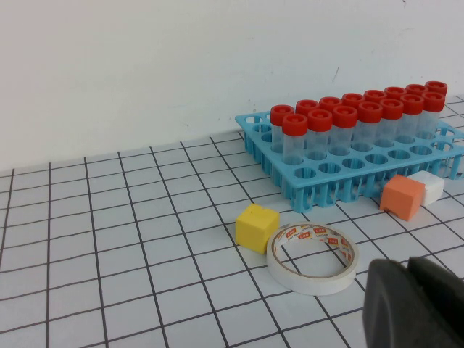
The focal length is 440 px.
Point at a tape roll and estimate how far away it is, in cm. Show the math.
Position in the image: (305, 284)
Opposite edges: (266, 252), (356, 266)
Size in the image = sqrt((356 - 266)^2 + (266 - 252)^2) = 91 px
True size: about 8.8 cm
Distance = focal length * true size / size in the image = 440 * 8.8 / 91 = 42.5 cm
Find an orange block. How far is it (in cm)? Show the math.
Position in the image: (403, 193)
Opposite edges: (384, 191), (420, 204)
Size in the image = sqrt((420 - 384)^2 + (204 - 191)^2) = 38 px
True size: about 4.6 cm
Distance = focal length * true size / size in the image = 440 * 4.6 / 38 = 53.3 cm
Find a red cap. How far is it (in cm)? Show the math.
Position in the image: (345, 115)
Opposite edges: (333, 117), (357, 117)
Size in the image = 357 - 333 = 24 px
True size: about 2.7 cm
Distance = focal length * true size / size in the image = 440 * 2.7 / 24 = 49.5 cm
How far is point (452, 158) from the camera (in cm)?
60.6
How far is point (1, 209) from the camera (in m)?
0.54
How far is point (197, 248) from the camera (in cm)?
47.9
